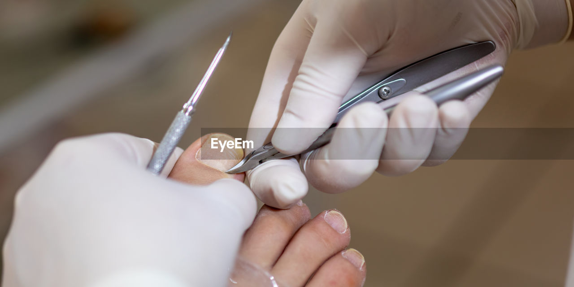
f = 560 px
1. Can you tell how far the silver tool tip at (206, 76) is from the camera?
20.6 cm
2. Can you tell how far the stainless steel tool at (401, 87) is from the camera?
24.0 cm
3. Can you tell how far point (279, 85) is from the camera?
26.1 cm
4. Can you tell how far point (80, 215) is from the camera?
16.8 cm
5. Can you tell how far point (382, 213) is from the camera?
33.0 cm
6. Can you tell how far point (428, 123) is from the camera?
20.0 cm
